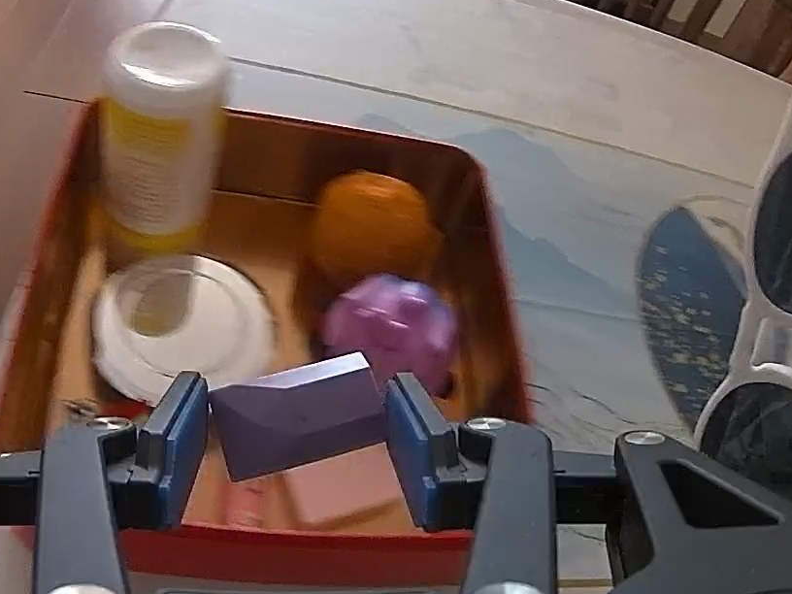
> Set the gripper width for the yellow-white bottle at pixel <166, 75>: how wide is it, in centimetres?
About 4.5 centimetres, judging by the image.
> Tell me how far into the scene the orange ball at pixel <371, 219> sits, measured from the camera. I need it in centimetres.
The depth is 30.2 centimetres.
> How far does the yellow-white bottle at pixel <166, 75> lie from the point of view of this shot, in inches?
About 9.7 inches from the camera.
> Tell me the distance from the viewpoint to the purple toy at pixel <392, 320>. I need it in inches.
It's roughly 10.6 inches from the lens.
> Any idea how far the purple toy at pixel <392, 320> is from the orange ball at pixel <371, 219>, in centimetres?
Best guess: 5.0 centimetres.
